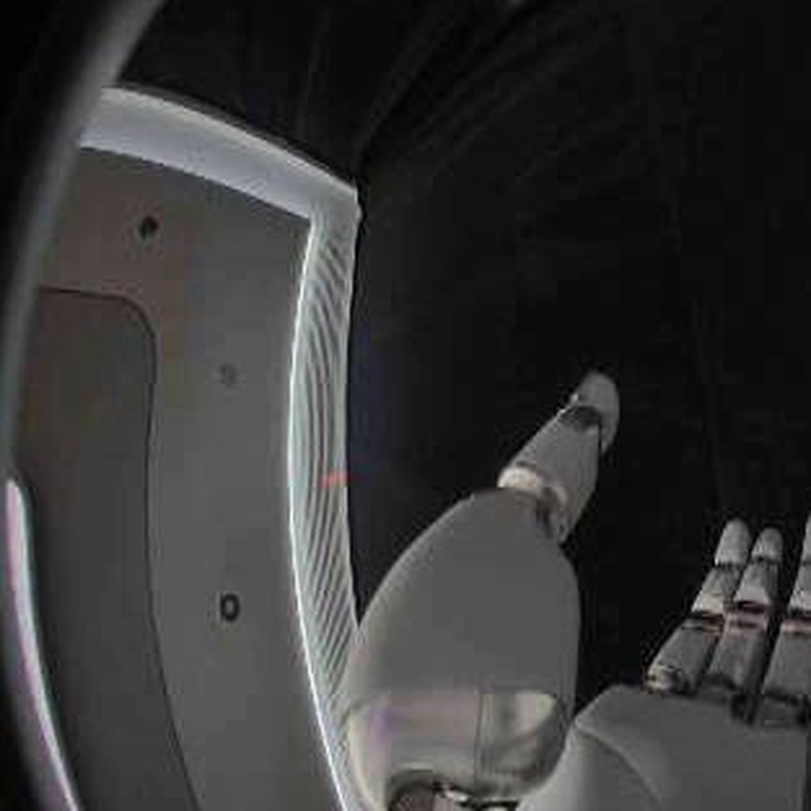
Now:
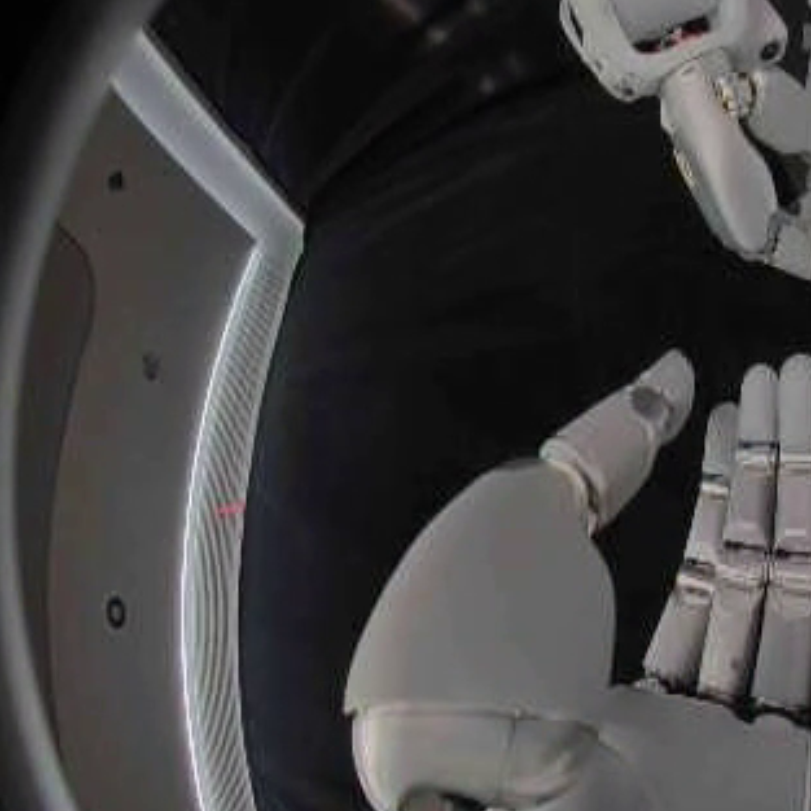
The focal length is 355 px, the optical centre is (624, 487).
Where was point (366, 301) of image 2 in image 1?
[436, 245]
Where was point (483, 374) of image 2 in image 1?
[574, 294]
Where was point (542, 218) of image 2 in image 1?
[614, 113]
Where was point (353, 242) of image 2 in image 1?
[410, 189]
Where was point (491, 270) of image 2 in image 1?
[565, 181]
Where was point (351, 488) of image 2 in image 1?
[449, 436]
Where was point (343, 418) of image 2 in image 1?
[431, 367]
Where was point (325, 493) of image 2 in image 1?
[424, 445]
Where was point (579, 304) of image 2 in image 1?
[672, 200]
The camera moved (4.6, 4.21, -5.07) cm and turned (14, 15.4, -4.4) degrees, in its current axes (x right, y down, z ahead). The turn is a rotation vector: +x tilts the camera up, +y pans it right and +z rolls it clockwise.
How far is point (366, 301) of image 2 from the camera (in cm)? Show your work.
Match in image 1: (436, 245)
Lens distortion: too large to triangulate
Depth ≈ 90.2 cm
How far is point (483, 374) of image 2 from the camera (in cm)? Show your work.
Match in image 1: (574, 294)
Lens distortion: too large to triangulate
Depth ≈ 76.3 cm
